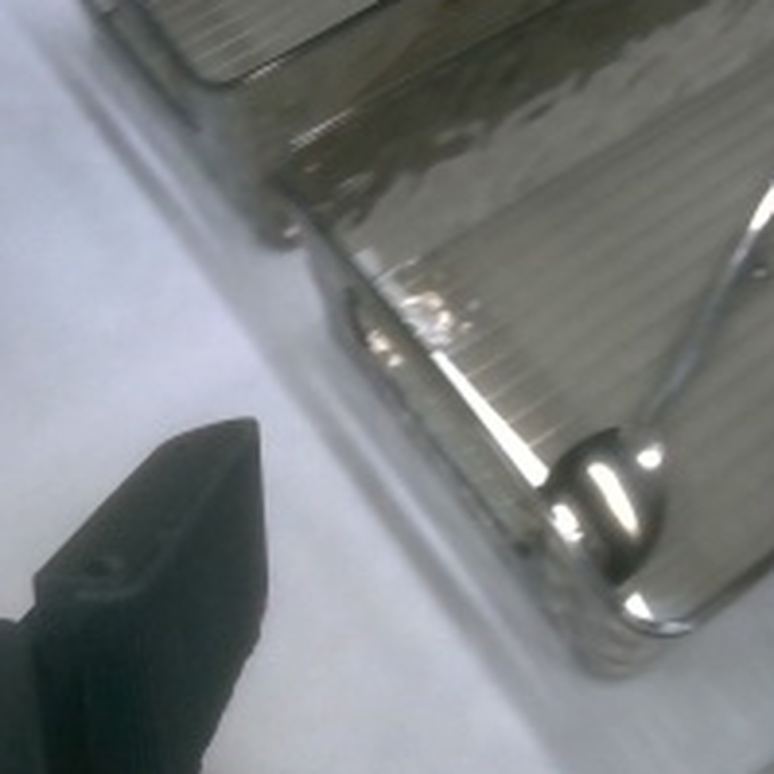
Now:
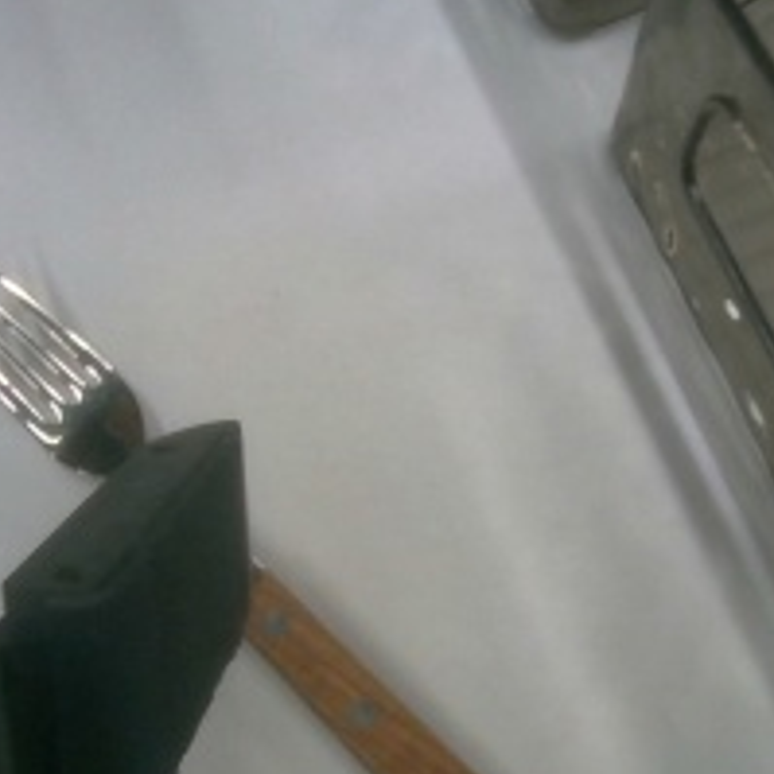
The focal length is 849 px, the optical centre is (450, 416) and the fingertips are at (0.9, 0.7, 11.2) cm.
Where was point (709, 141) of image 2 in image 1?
[364, 316]
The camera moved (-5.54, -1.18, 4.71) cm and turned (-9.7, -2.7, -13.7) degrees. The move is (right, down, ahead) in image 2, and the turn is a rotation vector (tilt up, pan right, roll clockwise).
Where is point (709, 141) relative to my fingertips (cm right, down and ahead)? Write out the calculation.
In image 1: (364, 316)
Lens distortion: small
Without the rotation = (364, 316) rotated by (9.7, 2.7, 13.7) degrees = (446, 154)
Disparity in x = 446 - 709 = -263 px
Pixels from centre = 446 - 450 = -4 px
Depth = (focal length * move right - pixels from centre * move ahead) / disparity = (849 * (-5.54) - (-4) * 4.71) / (-263) = (-4703.46 - (-18.84)) / (-263) = -4684.62 / (-263) = 17.8 cm
Right of the camera = (x - centre x) * depth / focal length = (709 - 450) * 17.8 / 849 = 5.4 cm
Down from the camera = (y - centre y) * depth / focal length = (141 - 416) * 17.8 / 849 = -5.8 cm
Offset = (right, down, depth) - fingertips = (5.4, -5.8, 17.8) - (0.9, 0.7, 11.2) = (4.5, -6.5, 6.6) cm
If I closed now, would that point be between the fingertips? no
